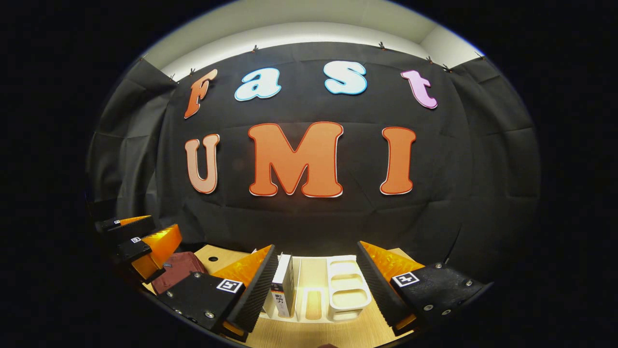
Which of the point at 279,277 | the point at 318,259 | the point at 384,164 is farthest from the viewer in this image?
the point at 384,164

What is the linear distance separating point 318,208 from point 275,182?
7.54 inches

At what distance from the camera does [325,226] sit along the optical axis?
596 mm

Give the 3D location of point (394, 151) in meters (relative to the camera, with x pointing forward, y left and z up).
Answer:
(0.519, -0.319, 0.116)

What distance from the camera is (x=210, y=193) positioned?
2.023ft

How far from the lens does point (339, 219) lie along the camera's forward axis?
1.912 feet

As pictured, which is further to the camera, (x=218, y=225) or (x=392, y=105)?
(x=218, y=225)

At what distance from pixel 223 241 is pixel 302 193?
55.3 cm

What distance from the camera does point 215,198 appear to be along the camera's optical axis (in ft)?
2.025

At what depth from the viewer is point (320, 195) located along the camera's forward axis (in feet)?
1.819

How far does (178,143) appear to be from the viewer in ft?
1.954

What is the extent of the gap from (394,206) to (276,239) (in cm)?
53.2

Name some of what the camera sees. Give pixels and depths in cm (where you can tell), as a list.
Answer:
- schoolbag (176, 269)
- bookshelf (342, 292): 27.9 cm
- white-and-black book (283, 287): 24.6 cm

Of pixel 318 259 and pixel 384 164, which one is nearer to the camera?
pixel 318 259

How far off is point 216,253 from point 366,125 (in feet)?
3.266

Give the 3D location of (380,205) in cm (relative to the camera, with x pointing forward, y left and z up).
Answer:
(55.8, -27.8, -12.0)

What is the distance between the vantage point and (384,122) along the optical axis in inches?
20.29

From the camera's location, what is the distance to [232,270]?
86 mm
